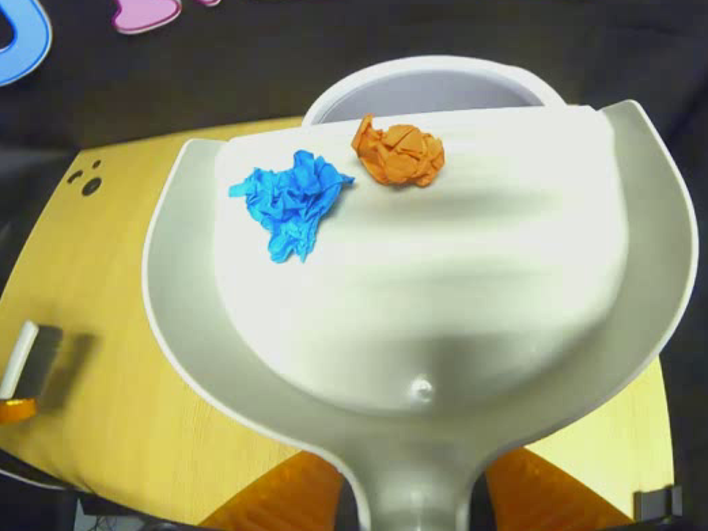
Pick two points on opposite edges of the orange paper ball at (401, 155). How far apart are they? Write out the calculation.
Physical span ≈ 3.9 cm
Edges: (352, 145), (443, 165)
Span in the image = √((443 - 352)² + (165 - 145)²) = 93 px
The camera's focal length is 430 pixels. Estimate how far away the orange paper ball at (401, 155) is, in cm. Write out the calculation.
Distance from the camera = focal length × physical span / span in the image = 430 × 3.9 / 93 = 18.0 cm
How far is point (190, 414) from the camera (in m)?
0.296
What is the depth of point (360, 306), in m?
0.163
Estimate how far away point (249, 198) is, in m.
0.180
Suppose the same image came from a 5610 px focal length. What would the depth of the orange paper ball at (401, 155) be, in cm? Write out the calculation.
Distance from the camera = focal length × physical span / span in the image = 5610 × 3.9 / 93 = 235.3 cm
